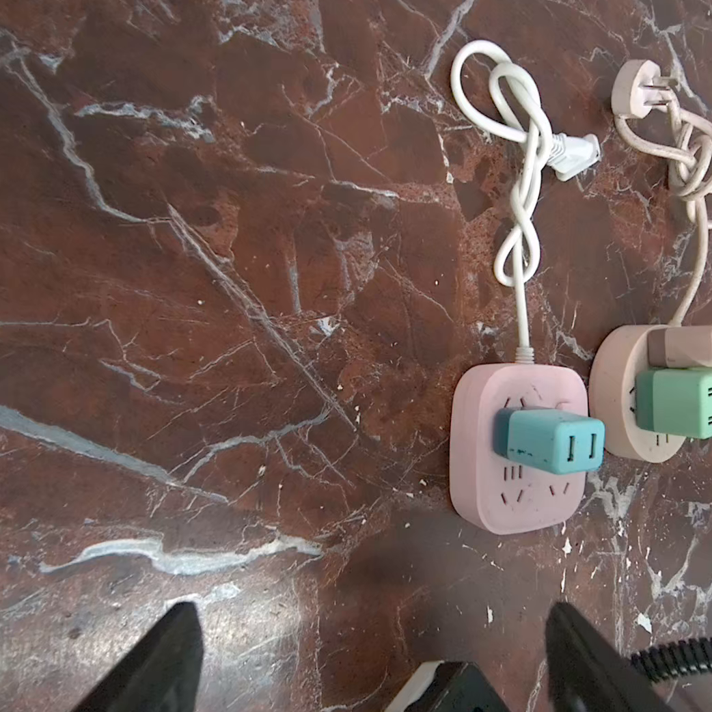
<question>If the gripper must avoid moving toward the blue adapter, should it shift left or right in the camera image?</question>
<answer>left</answer>
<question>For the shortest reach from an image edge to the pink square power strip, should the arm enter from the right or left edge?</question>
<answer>right</answer>
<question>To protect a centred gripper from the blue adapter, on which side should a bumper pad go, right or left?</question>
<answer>right</answer>
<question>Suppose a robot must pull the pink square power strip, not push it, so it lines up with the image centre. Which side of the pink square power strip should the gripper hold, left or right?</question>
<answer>left</answer>
